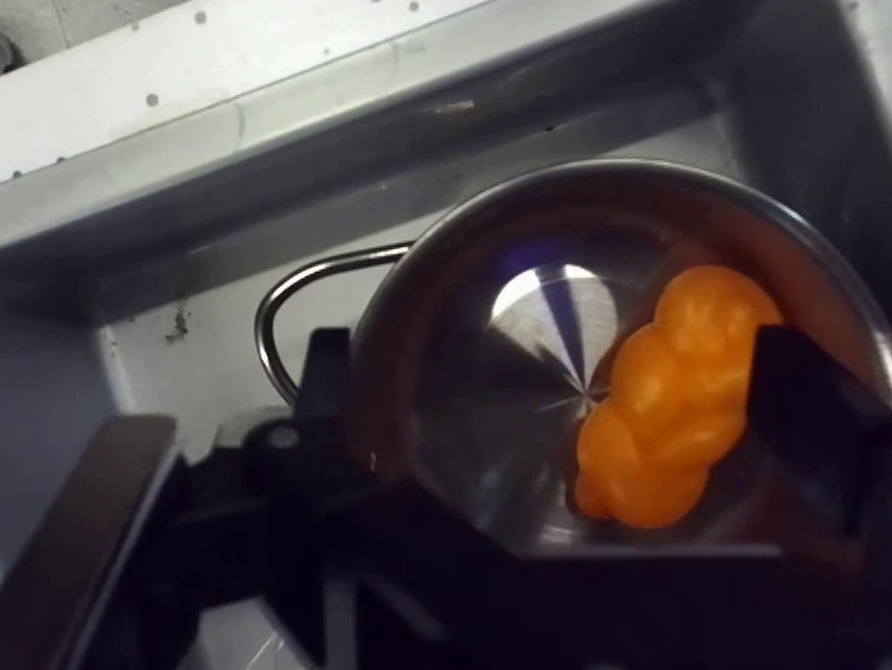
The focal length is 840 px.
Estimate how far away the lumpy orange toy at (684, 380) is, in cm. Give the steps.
Real span: about 6.4 cm
Endpoints: (618, 522), (735, 271)
Span in the image = sqrt((735 - 618)^2 + (522 - 271)^2) = 277 px
Depth = focal length * real span / span in the image = 840 * 6.4 / 277 = 19.4 cm
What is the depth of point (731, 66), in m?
0.220
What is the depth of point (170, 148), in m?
0.203
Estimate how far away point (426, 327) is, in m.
0.212
